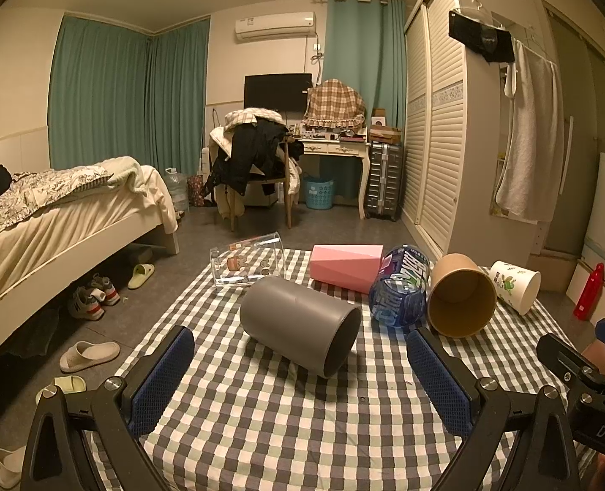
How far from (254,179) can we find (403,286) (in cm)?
175.7

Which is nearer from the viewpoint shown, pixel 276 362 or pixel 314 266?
pixel 276 362

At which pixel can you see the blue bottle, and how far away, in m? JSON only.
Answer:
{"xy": [400, 289], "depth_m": 0.259}

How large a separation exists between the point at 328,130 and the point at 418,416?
2.495 meters

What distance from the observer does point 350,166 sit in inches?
97.73

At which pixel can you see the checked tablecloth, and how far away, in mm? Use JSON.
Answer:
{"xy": [309, 430], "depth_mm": 162}

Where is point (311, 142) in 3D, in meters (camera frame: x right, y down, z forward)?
(0.082, -0.920, 2.186)

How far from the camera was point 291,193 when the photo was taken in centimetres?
188.8

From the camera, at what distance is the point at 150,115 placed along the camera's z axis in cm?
273.8

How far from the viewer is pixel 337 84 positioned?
88.44 inches

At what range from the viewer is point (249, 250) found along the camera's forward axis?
0.329 metres

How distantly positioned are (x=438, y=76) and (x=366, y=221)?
140.8cm

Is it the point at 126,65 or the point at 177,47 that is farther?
the point at 177,47

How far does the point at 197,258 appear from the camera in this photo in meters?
1.543

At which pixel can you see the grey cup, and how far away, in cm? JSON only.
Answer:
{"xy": [300, 328], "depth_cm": 20.2}

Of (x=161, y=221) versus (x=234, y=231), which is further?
(x=234, y=231)

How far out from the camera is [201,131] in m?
2.782

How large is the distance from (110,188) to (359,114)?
7.342 feet

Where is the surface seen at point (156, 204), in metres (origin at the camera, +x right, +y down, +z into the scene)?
(-0.834, -0.241, 1.308)

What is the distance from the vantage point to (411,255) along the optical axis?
1.014 ft
